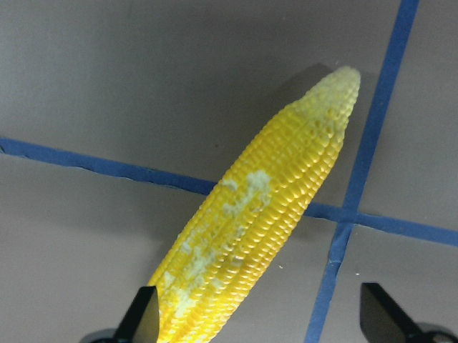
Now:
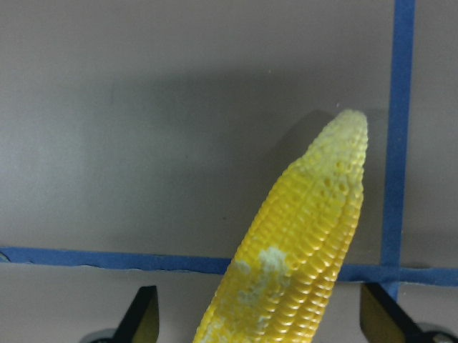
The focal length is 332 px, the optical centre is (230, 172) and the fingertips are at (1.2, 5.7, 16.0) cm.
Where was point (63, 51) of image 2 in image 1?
out of view
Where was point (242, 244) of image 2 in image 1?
[232, 168]
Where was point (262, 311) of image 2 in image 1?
[242, 221]
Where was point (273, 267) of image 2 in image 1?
[257, 188]
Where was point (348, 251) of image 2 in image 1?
[320, 188]
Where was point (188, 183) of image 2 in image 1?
[189, 108]
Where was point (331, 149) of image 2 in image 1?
[326, 97]
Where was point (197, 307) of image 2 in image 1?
[177, 219]
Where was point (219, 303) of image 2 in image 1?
[204, 213]
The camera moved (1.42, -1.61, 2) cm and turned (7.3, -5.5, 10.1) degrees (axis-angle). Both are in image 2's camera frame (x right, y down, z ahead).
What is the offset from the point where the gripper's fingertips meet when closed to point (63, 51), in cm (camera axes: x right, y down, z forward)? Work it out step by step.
Match in image 1: out of view, so can't triangulate
Depth by eye ≈ 18.6 cm
Right of the camera = (x - centre x) · depth / focal length = (63 - 230) · 18.6 / 332 = -9.4 cm
Down from the camera = (y - centre y) · depth / focal length = (51 - 172) · 18.6 / 332 = -6.8 cm
From the fingertips = (right, down, depth) - fingertips = (-9.4, -6.8, 18.6) - (1.2, 5.7, 16.0) = (-10.6, -12.5, 2.6) cm
Between the fingers? no
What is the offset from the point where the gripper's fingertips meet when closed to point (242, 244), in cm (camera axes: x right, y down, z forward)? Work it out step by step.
Match in image 1: (232, 168)
Lens distortion: small
Without the rotation = (232, 168) rotated by (-7.3, 5.5, -10.1) degrees = (267, 207)
Disparity in y = 207 - 244 = -37 px
Pixels from centre = 207 - 172 = 35 px
Depth = (focal length · move down - pixels from centre · move ahead) / disparity = (332 · (-1.61) - 35 · 2) / (-37) = (-534.52 - 70) / (-37) = -604.52 / (-37) = 16.3 cm
Right of the camera = (x - centre x) · depth / focal length = (242 - 230) · 16.3 / 332 = 0.6 cm
Down from the camera = (y - centre y) · depth / focal length = (244 - 172) · 16.3 / 332 = 3.5 cm
From the fingertips = (right, down, depth) - fingertips = (0.6, 3.5, 16.3) - (1.2, 5.7, 16.0) = (-0.6, -2.2, 0.3) cm
Between the fingers? no
